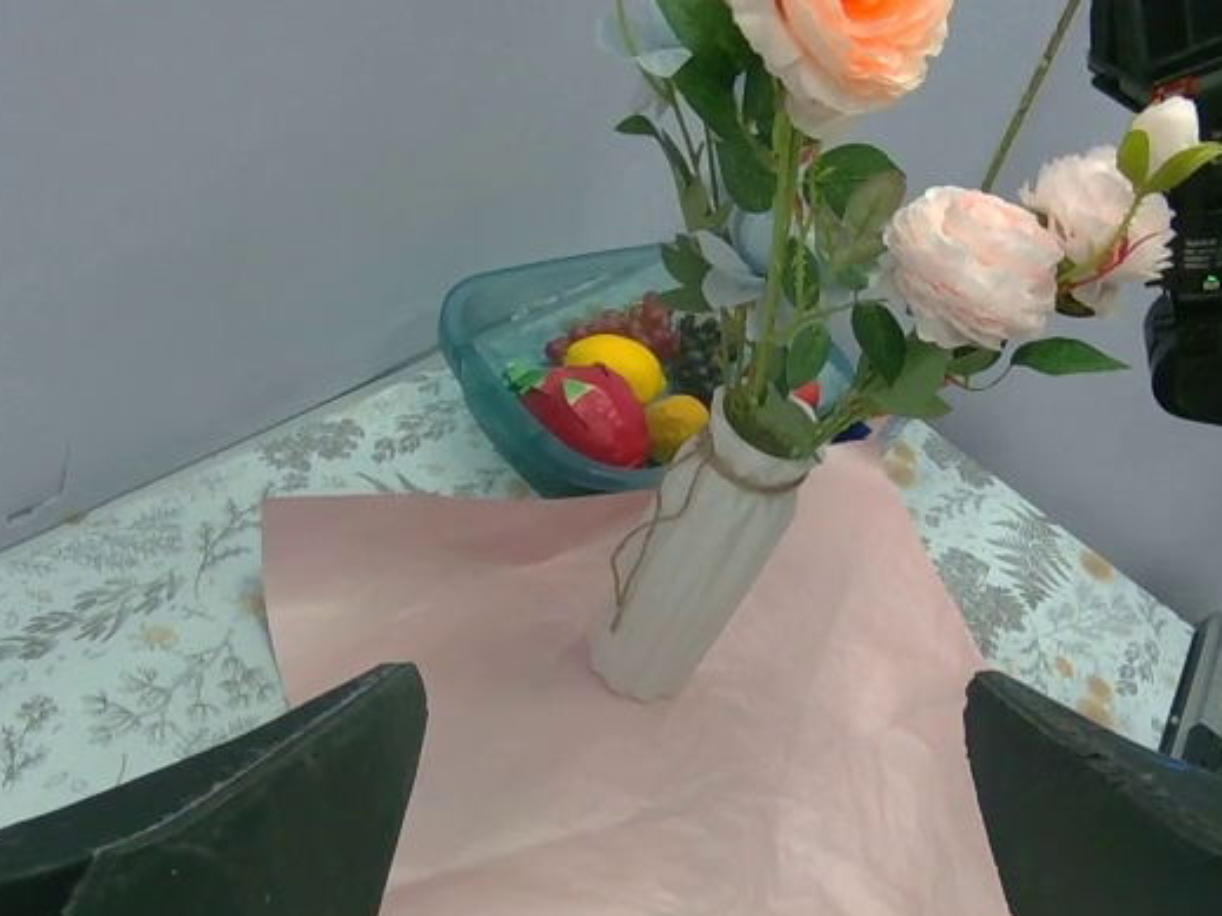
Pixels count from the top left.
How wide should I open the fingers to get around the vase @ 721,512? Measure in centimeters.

8.1

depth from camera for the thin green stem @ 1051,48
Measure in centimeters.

80.7

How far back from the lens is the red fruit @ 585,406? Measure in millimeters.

694

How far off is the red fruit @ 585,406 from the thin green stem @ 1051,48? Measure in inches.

21.0

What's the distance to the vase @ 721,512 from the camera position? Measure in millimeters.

522

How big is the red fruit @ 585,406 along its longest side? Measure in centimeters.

9.9

